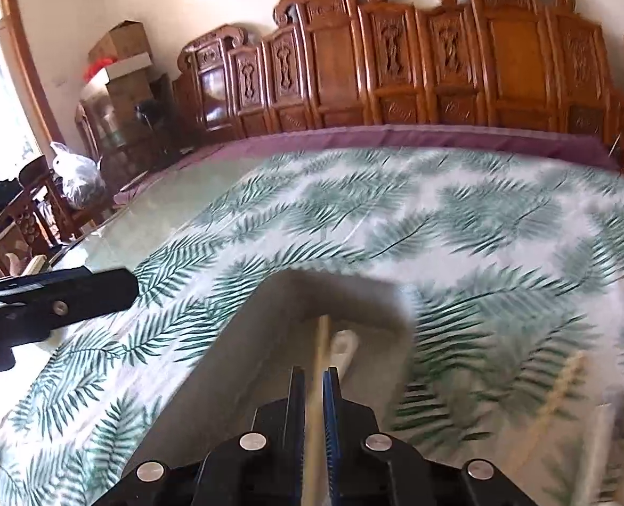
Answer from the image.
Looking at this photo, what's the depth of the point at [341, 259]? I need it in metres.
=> 0.345 m.
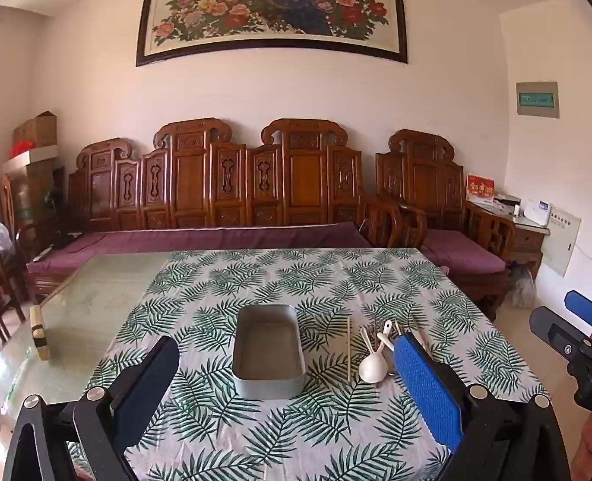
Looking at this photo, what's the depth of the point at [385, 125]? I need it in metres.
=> 1.563 m.
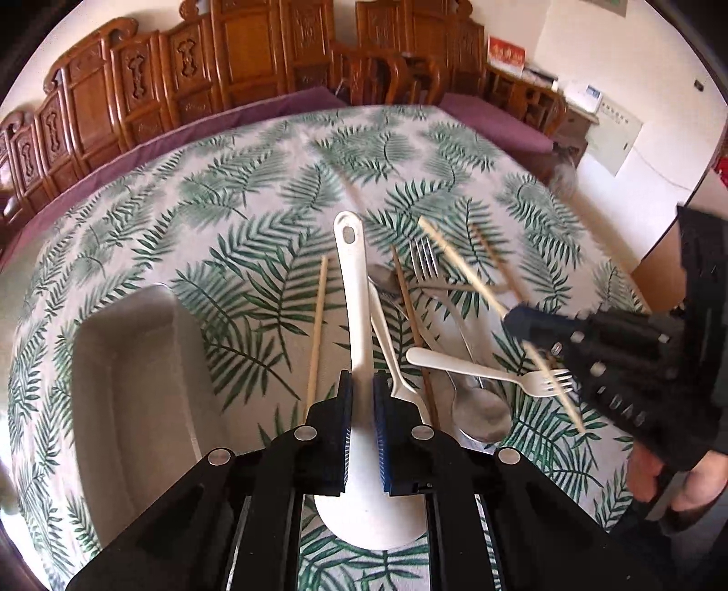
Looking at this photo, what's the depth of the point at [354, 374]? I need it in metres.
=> 0.125 m.
